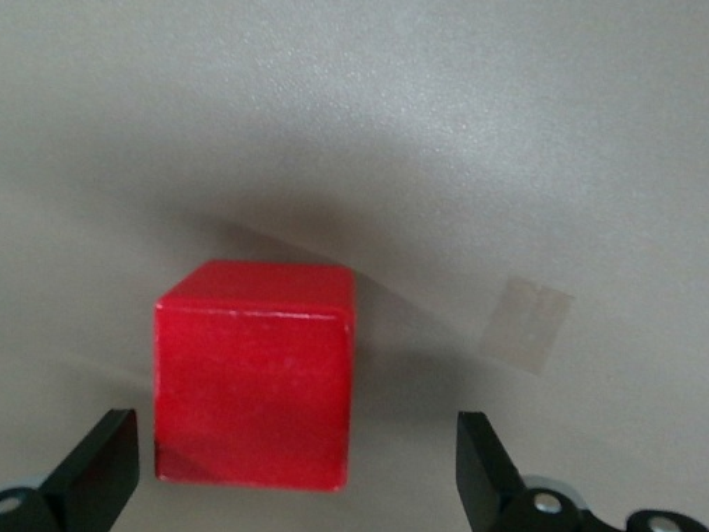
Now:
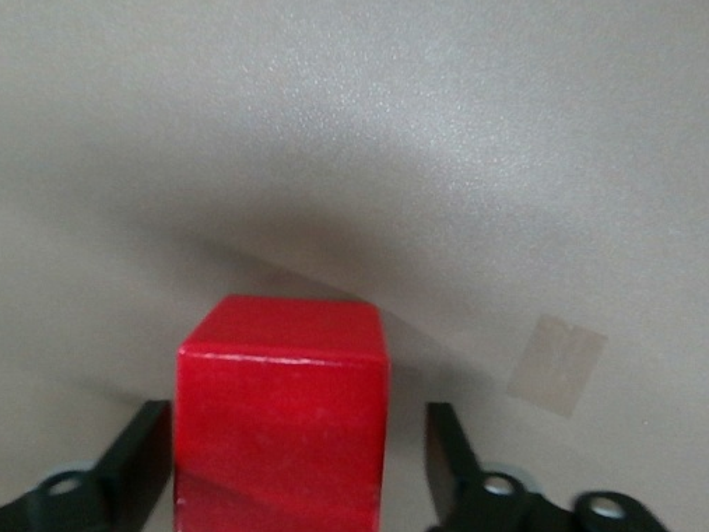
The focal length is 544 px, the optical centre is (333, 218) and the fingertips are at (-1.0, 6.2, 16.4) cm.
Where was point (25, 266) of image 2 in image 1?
[16, 236]
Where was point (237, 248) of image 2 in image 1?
[220, 217]
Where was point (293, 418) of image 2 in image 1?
[263, 367]
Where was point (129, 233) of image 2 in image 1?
[116, 203]
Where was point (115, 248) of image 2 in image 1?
[102, 218]
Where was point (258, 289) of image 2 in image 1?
[240, 255]
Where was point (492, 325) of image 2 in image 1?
[464, 286]
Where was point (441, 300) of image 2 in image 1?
[416, 265]
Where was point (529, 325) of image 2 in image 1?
[499, 286]
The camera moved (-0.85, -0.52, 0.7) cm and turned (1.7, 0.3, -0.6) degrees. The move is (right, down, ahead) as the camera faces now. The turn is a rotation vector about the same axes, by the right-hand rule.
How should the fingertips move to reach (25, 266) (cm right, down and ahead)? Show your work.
In image 1: (16, 236)
Lens distortion: small
With the camera's turn undone = (16, 236) rotated by (-1.7, -0.3, 0.6) degrees = (11, 249)
Shift in y = 249 − 266 = -17 px
Pixels from centre = 249 − 218 = 31 px
Depth = (focal length × move down − pixels from centre × move ahead) / shift = (544 × (-0.52) − 31 × 0.7) / (-17) = (-282.88 − 21.7) / (-17) = -304.58 / (-17) = 17.9 cm
Right of the camera = (x − centre x) × depth / focal length = (25 − 333) × 17.9 / 544 = -10.1 cm
Down from the camera = (y − centre y) × depth / focal length = (266 − 218) × 17.9 / 544 = 1.6 cm
Offset = (right, down, depth) − fingertips = (-10.1, 1.6, 17.9) − (-1.0, 6.2, 16.4) = (-9.1, -4.6, 1.5) cm
Between the fingers? no
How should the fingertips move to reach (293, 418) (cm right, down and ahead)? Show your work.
In image 1: (263, 367)
Lens distortion: small
With the camera's turn undone = (263, 367) rotated by (-1.7, -0.3, 0.6) degrees = (258, 384)
Shift in x = 258 − 293 = -35 px
Pixels from centre = 258 − 333 = -75 px
Depth = (focal length × move right − pixels from centre × move ahead) / shift = (544 × (-0.85) − (-75) × 0.7) / (-35) = (-462.4 − (-52.5)) / (-35) = -409.9 / (-35) = 11.7 cm
Right of the camera = (x − centre x) × depth / focal length = (293 − 333) × 11.7 / 544 = -0.9 cm
Down from the camera = (y − centre y) × depth / focal length = (418 − 218) × 11.7 / 544 = 4.3 cm
Offset = (right, down, depth) − fingertips = (-0.9, 4.3, 11.7) − (-1.0, 6.2, 16.4) = (0.1, -1.9, -4.7) cm
Between the fingers? no
